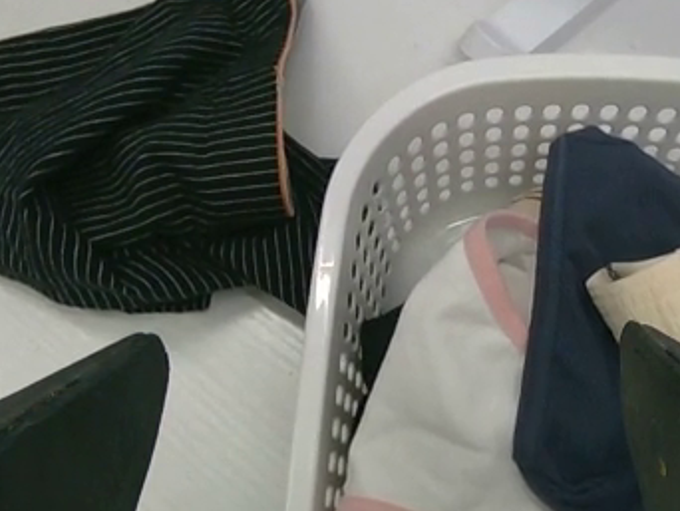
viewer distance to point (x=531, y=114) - 12.3 inches.
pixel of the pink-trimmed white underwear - (x=454, y=440)
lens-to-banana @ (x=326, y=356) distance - Not found.
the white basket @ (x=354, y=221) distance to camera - 11.6 inches.
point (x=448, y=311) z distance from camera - 9.9 inches.
